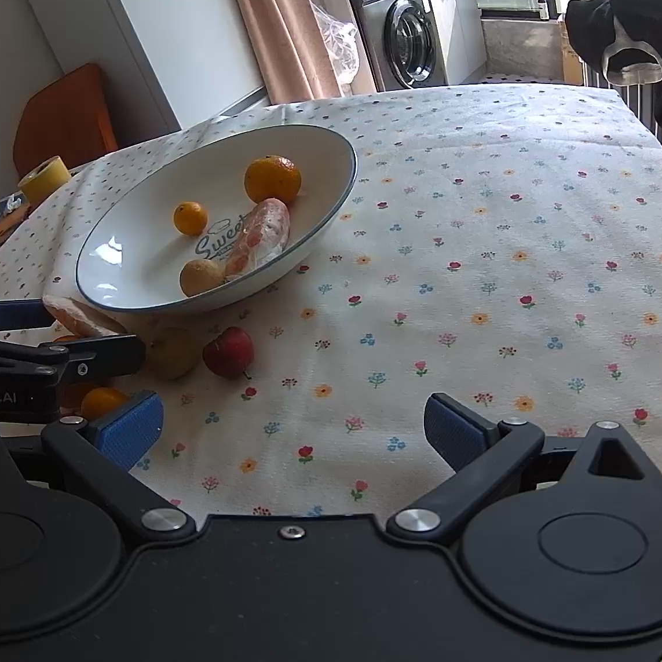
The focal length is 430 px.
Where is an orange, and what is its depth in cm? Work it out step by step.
Position in the image: (271, 176)
Edge pixels: (244, 178), (300, 180)
Size in pixels = √((300 - 244)² + (180 - 178)²) = 56 px
Actual size ≈ 4.0 cm
Depth = focal length · actual size / size in pixels = 430 · 4.0 / 56 = 30.7 cm
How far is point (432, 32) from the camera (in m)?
1.696
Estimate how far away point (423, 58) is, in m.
1.711
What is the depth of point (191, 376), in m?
0.224
